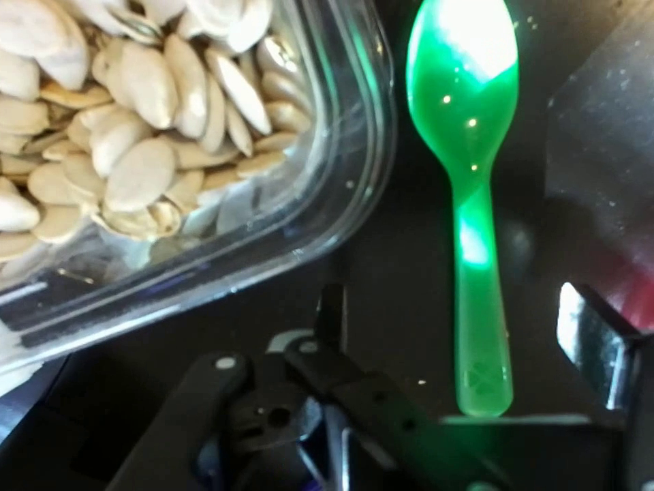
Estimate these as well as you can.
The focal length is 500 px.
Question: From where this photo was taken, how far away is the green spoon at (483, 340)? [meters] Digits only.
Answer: 0.179

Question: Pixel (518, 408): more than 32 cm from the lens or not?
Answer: no

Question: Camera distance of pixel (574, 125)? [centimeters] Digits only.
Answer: 15.6

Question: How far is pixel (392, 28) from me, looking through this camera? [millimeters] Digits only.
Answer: 148

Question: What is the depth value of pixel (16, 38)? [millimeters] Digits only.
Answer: 113

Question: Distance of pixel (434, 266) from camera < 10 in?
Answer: yes

